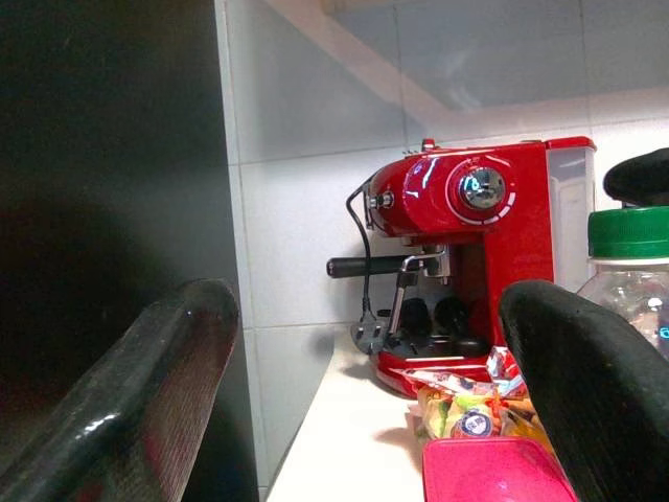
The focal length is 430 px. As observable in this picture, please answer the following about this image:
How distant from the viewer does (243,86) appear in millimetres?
720

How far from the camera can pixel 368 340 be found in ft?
1.74

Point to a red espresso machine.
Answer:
(470, 272)

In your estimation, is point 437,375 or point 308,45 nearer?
point 437,375

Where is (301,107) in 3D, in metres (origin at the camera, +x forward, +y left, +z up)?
(0.714, 0.061, 0.244)

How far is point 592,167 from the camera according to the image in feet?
1.57

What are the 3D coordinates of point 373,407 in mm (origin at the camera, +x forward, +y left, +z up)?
(456, -38, -164)

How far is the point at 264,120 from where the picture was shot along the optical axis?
2.366ft

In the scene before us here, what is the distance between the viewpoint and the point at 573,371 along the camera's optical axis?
0.07 meters

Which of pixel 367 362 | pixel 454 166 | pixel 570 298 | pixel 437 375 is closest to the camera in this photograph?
pixel 570 298

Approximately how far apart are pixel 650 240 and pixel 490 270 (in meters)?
0.33

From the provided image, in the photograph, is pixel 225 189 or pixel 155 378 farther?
pixel 225 189

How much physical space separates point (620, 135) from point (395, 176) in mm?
416

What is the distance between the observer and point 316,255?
72.8 cm

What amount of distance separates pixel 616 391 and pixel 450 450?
0.600ft

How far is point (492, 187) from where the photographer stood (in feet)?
1.52

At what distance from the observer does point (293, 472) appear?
336mm

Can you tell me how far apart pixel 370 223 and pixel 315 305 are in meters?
0.23
